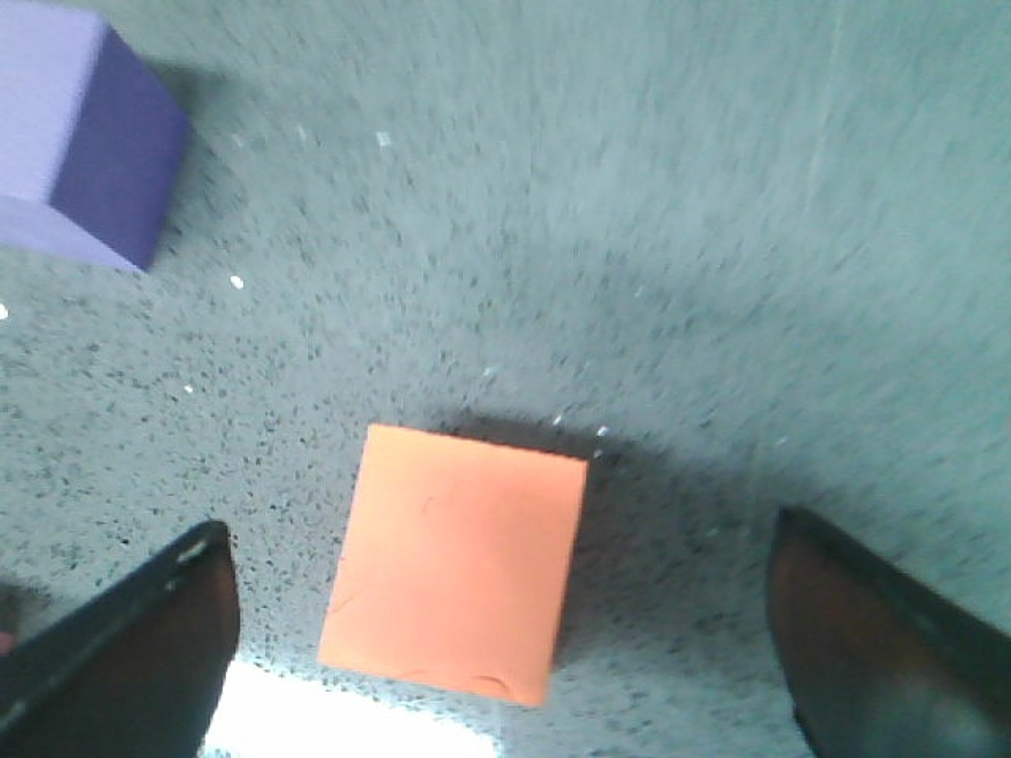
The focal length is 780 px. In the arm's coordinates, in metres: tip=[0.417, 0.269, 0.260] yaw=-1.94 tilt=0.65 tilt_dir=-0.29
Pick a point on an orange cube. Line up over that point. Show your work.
Orange cube: at (462, 528)
Going straight down, the gripper lands at: (540, 580)
Error right in the picture ≈ -0.019 m
Error up in the picture ≈ 0.013 m
Picture right, in the arm's axes = (cos(yaw), sin(yaw)) = (cos(-1.94), sin(-1.94)) = (-0.361, -0.933)
Picture up, in the arm's axes = (-sin(yaw), cos(yaw)) = (0.933, -0.361)
Move = error right × picture right + error up × picture up = -0.019 × (-0.361, -0.933) + 0.013 × (0.933, -0.361) = (0.019, 0.013) m
Goal = tip + move = (0.417, 0.269) + (0.019, 0.013) = (0.436, 0.282) m
Length of the move = √(0.019² + 0.013²) = 0.023 m
Lined up before moving (within 0.02 m)? 0.023 ≥ 0.02, so no
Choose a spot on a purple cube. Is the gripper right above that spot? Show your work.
Purple cube: at (92, 130)
Going straight down, the gripper lands at: (540, 580)
Error right in the picture ≈ -0.127 m
Error up in the picture ≈ 0.132 m
Picture right, in the arm's axes = (cos(yaw), sin(yaw)) = (cos(-1.94), sin(-1.94)) = (-0.361, -0.933)
Picture up, in the arm's axes = (-sin(yaw), cos(yaw)) = (0.933, -0.361)
Move = error right × picture right + error up × picture up = -0.127 × (-0.361, -0.933) + 0.132 × (0.933, -0.361) = (0.169, 0.071) m
Goal = tip + move = (0.417, 0.269) + (0.169, 0.071) = (0.586, 0.340) m
Length of the move = √(0.169² + 0.071²) = 0.183 m
Lined up (within 0.02 m)? 0.183 ≥ 0.02, so no
